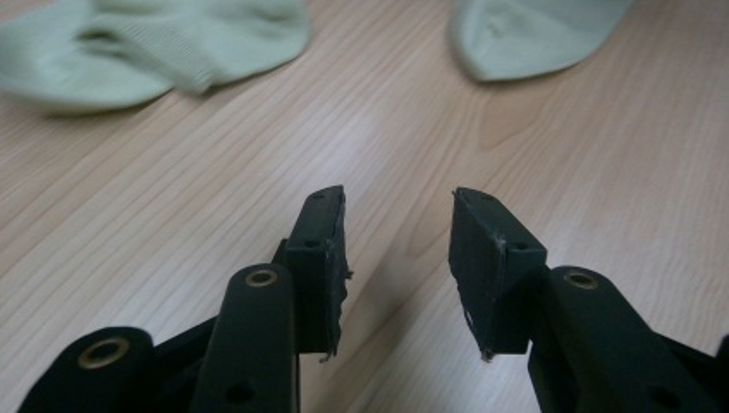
Taking depth into account, what's the distance between the surface at (643, 295) and the surface at (191, 26)?
around 21.4 cm
Calculate the distance from the surface at (349, 73) to the surface at (360, 388).
around 13.3 cm
From the camera, how far is the surface at (191, 26)?
around 16.9 cm
Please tell me the depth of the surface at (643, 295) as seen from the camera.
around 13.1 cm
how much behind the surface at (360, 388) is the surface at (349, 73)
around 6.2 cm
